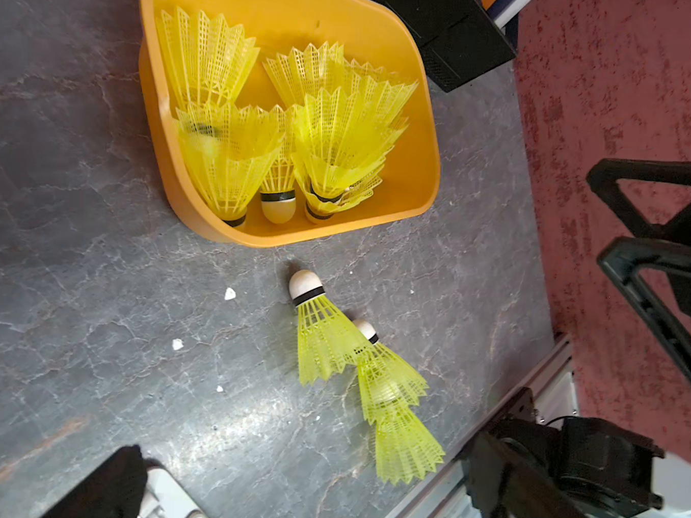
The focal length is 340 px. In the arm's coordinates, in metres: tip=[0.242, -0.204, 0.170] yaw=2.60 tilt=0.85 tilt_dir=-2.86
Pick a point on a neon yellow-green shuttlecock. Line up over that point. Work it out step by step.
Neon yellow-green shuttlecock: at (210, 53)
Spot straight below the gripper: (156, 376)
Gap right in the image ~ 0.008 m
Gap up in the image ~ 0.181 m
Image right, in the arm's axes = (cos(yaw), sin(yaw)) = (cos(2.60), sin(2.60)) = (-0.857, 0.516)
Image up, in the arm's axes = (-sin(yaw), cos(yaw)) = (-0.516, -0.857)
Move = gap right * image right + gap up * image up = 0.008 * (-0.857, 0.516) + 0.181 * (-0.516, -0.857) = (-0.100, -0.151) m
New position = tip + move = (0.242, -0.204) + (-0.100, -0.151) = (0.142, -0.355) m
Distance to move = sqrt((-0.100)**2 + (-0.151)**2) = 0.181 m
Lined up to begin with (within 0.02 m)? 0.181 >= 0.02, so no
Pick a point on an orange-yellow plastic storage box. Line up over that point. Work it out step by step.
Orange-yellow plastic storage box: at (291, 10)
Spot straight below the gripper: (156, 376)
Gap right in the image ~ 0.069 m
Gap up in the image ~ 0.244 m
Image right, in the arm's axes = (cos(yaw), sin(yaw)) = (cos(2.60), sin(2.60)) = (-0.857, 0.516)
Image up, in the arm's axes = (-sin(yaw), cos(yaw)) = (-0.516, -0.857)
Move = gap right * image right + gap up * image up = 0.069 * (-0.857, 0.516) + 0.244 * (-0.516, -0.857) = (-0.185, -0.174) m
New position = tip + move = (0.242, -0.204) + (-0.185, -0.174) = (0.057, -0.378) m
Distance to move = sqrt((-0.185)**2 + (-0.174)**2) = 0.254 m
Lined up to begin with (within 0.02 m)? 0.254 >= 0.02, so no
